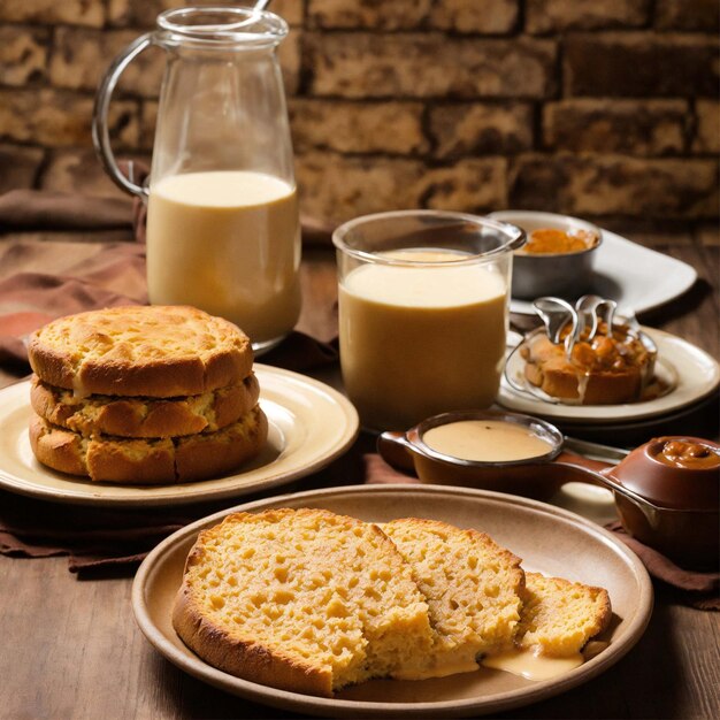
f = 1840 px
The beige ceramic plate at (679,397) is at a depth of 1.14 m.
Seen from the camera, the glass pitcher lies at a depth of 1.22 m.
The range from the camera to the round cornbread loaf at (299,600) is 0.88 m.
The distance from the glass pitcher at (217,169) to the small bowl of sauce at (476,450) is 0.30 m.
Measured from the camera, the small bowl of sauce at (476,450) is 1.04 m away.
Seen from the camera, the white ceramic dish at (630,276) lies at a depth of 1.39 m.
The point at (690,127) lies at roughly 1.76 m from the camera.
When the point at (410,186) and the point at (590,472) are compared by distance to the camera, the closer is the point at (590,472).
